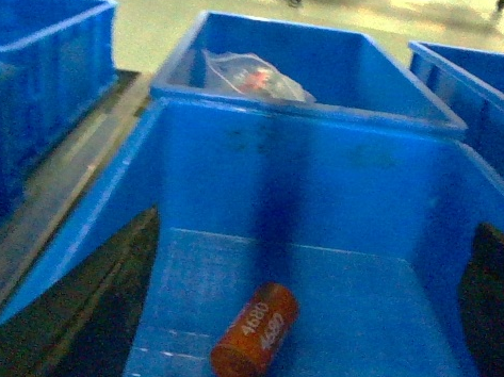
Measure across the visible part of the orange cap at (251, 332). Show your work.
True span ≈ 3.9 cm
Edge pixels: (236, 320), (276, 351)
Span in the image = √((276 − 236)² + (351 − 320)²) = 51 px
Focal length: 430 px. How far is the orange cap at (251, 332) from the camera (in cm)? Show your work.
Distance = focal length × true span / span in the image = 430 × 3.9 / 51 = 32.9 cm
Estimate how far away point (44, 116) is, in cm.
58.0
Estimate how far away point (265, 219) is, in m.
0.475
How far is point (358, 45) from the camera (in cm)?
88.0
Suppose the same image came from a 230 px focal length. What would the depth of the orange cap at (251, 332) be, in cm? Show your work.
Distance = focal length × true span / span in the image = 230 × 3.9 / 51 = 17.6 cm
